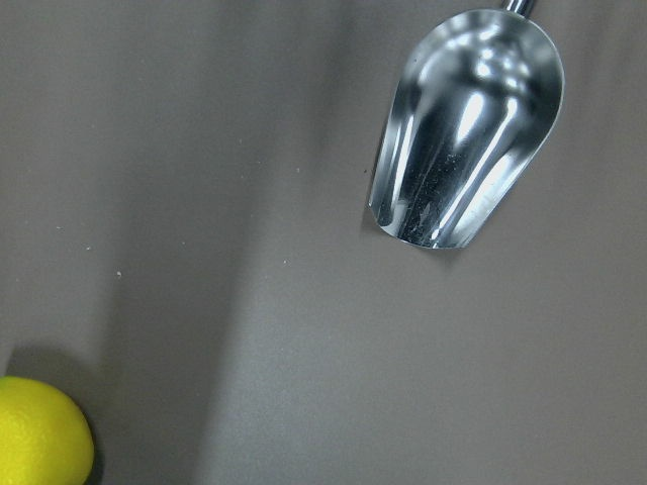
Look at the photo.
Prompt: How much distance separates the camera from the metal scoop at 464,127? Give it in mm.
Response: Approximately 292 millimetres.

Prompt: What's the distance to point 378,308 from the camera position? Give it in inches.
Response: The camera is 12.9 inches from point 378,308.

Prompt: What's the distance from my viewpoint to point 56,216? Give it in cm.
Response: Its depth is about 31.8 centimetres.

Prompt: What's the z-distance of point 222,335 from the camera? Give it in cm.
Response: Looks like 32.7 centimetres.

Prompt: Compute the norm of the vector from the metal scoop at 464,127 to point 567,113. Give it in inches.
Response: I get 3.3 inches.

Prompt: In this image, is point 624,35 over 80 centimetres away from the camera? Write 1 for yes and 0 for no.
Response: 0

